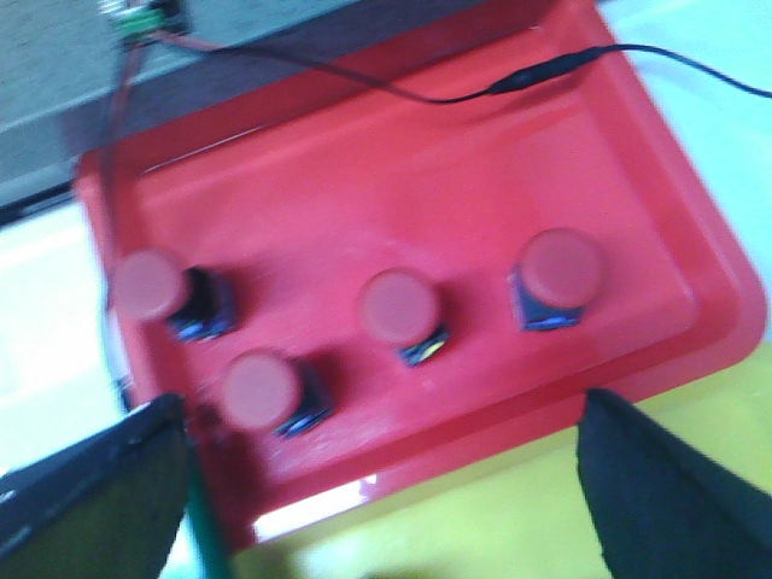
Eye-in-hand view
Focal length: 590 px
How far is it, along the gripper's heading, from the fingertips to the red button located at (561, 262)?
6.2 inches.
is the gripper right of the red tray located at (370, 183)
Reply YES or NO.
YES.
Does the TCP fall short of the red tray located at (370, 183) after 22 inches along its heading? Reply YES or NO.
NO.
In which lateral direction, left or right, does the red button located at (561, 262) sit relative to the gripper?
Right.
